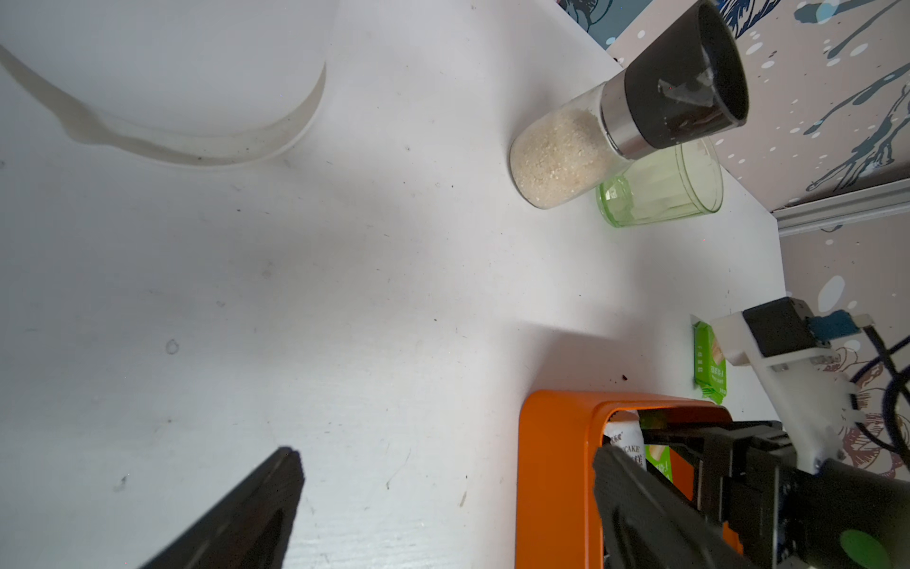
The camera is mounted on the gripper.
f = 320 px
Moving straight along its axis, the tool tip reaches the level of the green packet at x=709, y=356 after 0.219m.
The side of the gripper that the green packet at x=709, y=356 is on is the right.
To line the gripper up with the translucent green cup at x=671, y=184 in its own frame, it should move 0.174m right and 0.037m up.
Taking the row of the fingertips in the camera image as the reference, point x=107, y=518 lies below it.
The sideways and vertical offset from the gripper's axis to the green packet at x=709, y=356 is 0.291m right and 0.146m down.
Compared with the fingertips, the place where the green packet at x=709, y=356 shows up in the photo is higher.
